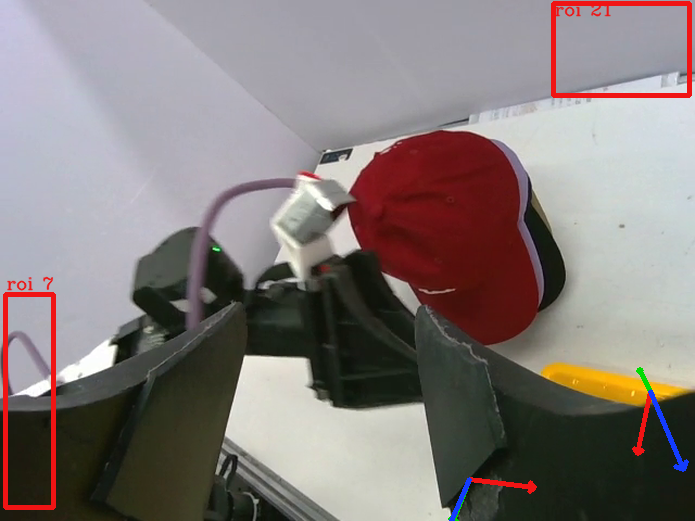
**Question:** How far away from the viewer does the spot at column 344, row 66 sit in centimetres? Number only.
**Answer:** 81.9

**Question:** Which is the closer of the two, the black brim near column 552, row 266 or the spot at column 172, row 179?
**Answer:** black brim near column 552, row 266

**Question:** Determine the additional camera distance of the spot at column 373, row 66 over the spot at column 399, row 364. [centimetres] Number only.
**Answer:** 49.6

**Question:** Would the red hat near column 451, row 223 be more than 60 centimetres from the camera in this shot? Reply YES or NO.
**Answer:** NO

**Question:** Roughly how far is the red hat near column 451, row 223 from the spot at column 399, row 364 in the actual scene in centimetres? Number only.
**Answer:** 18.0

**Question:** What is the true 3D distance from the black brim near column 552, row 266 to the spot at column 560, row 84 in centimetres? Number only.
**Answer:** 36.4

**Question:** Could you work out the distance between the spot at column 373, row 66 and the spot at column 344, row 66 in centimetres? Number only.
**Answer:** 6.0

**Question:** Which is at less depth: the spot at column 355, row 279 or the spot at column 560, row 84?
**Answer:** spot at column 355, row 279

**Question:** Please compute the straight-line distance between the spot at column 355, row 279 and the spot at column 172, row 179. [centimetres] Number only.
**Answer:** 69.2

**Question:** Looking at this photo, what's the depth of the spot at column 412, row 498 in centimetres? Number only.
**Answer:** 55.1

